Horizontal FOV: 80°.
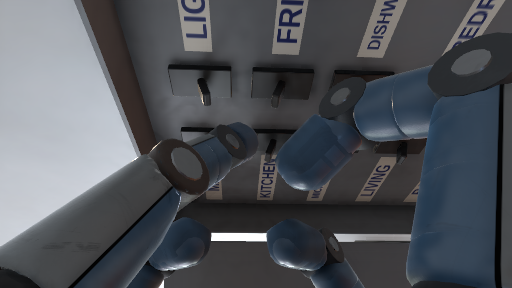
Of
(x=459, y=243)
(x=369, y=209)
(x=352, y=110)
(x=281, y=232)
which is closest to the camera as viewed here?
(x=459, y=243)

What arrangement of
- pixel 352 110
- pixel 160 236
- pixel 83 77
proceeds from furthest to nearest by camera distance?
pixel 83 77 > pixel 352 110 > pixel 160 236

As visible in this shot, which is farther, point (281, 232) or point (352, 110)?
point (281, 232)

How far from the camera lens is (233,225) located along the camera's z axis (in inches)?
15.02

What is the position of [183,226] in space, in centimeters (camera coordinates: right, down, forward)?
(-3.3, 3.7, 13.8)

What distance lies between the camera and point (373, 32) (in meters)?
0.216

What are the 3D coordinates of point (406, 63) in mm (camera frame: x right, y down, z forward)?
(116, -62, 237)

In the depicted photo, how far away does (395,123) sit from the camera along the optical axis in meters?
0.094

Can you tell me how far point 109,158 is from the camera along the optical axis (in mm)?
373

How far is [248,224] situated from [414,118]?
12.56 inches

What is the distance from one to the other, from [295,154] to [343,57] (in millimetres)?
150

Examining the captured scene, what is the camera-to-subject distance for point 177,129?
0.291 meters

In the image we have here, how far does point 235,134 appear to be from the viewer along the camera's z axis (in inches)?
5.79

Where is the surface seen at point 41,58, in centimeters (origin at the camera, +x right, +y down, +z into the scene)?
(-18.4, -7.3, 26.4)

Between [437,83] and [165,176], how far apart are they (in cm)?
8.0

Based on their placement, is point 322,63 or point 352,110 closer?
point 352,110

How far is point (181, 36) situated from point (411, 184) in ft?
1.024

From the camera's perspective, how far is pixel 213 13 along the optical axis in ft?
0.670

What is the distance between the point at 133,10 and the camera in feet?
0.663

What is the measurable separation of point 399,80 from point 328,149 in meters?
0.031

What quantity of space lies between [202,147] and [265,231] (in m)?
0.284

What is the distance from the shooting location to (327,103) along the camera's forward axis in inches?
4.51

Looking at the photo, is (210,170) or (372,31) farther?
(372,31)
